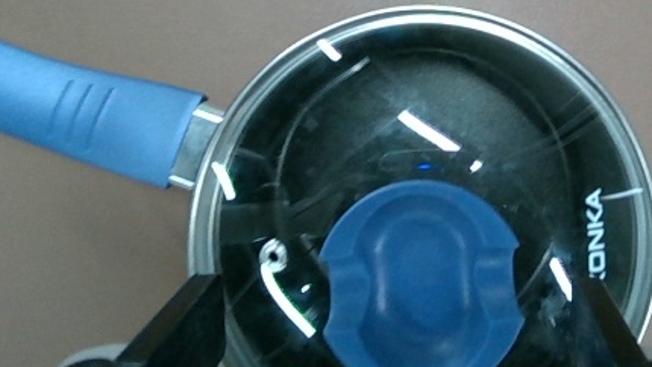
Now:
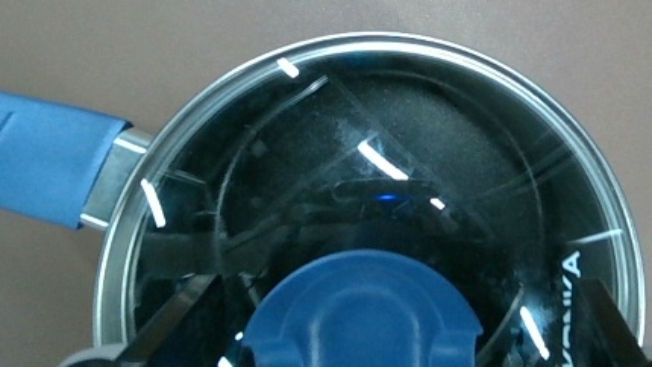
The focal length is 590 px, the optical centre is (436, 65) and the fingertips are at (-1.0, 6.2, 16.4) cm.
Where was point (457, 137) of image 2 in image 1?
[488, 106]
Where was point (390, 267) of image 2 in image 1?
[439, 194]
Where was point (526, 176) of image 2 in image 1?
[553, 138]
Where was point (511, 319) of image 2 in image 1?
[542, 270]
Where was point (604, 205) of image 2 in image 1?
[626, 162]
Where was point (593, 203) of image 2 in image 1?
[616, 160]
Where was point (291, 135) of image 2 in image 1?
[340, 110]
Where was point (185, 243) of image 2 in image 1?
[253, 211]
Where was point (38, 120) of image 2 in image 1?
[133, 95]
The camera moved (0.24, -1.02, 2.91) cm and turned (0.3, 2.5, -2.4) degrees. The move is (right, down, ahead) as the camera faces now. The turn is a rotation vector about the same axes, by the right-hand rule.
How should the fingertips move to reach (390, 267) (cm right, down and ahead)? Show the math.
Same point in image 1: (439, 194)
Lens distortion: small
With the camera's turn undone = (439, 194) rotated by (-0.3, -2.5, 2.4) degrees = (408, 197)
Disparity in y = 197 − 267 = -70 px
Pixels from centre = 197 − 65 = 132 px
Depth = (focal length × move down − pixels from centre × move ahead) / disparity = (590 × (-1.02) − 132 × 2.91) / (-70) = (-601.8 − 384.12) / (-70) = -985.92 / (-70) = 14.1 cm
Right of the camera = (x − centre x) × depth / focal length = (390 − 436) × 14.1 / 590 = -1.1 cm
Down from the camera = (y − centre y) × depth / focal length = (267 − 65) × 14.1 / 590 = 4.8 cm
Offset = (right, down, depth) − fingertips = (-1.1, 4.8, 14.1) − (-1.0, 6.2, 16.4) = (-0.1, -1.4, -2.3) cm
Between the fingers? maybe
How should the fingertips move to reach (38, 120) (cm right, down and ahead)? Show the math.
Same point in image 1: (133, 95)
Lens distortion: small
With the camera's turn undone = (133, 95) rotated by (-0.3, -2.5, 2.4) degrees = (99, 85)
Disparity in x = 99 − 38 = 61 px
Pixels from centre = 99 − 436 = -337 px
Depth = (focal length × move right − pixels from centre × move ahead) / disparity = (590 × 0.24 − (-337) × 2.91) / 61 = (141.6 − (-980.67)) / 61 = 1122.27 / 61 = 18.4 cm
Right of the camera ≈ -12.6 cm
Down from the camera ≈ 1.7 cm
Offset = (right, down, depth) − fingertips = (-12.6, 1.7, 18.4) − (-1.0, 6.2, 16.4) = (-11.6, -4.5, 2.0) cm
Between the fingers? no
